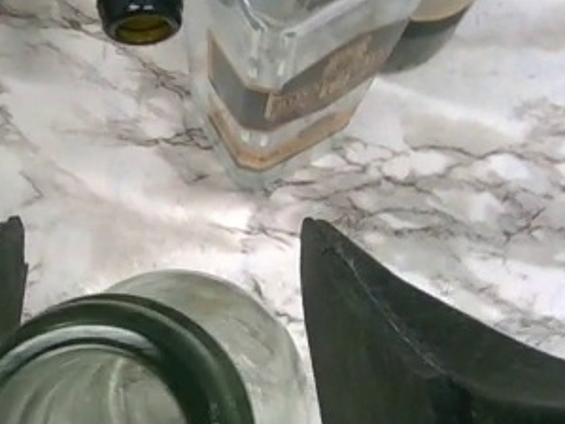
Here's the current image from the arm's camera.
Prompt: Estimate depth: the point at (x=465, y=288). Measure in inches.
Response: 15.1

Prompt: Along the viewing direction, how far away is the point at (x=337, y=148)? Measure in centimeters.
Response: 39.4

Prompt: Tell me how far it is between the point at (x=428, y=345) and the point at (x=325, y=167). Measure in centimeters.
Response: 30.7

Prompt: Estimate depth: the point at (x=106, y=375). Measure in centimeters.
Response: 7.6

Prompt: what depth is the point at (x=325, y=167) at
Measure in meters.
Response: 0.392

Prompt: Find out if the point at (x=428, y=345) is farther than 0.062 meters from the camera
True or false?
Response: True

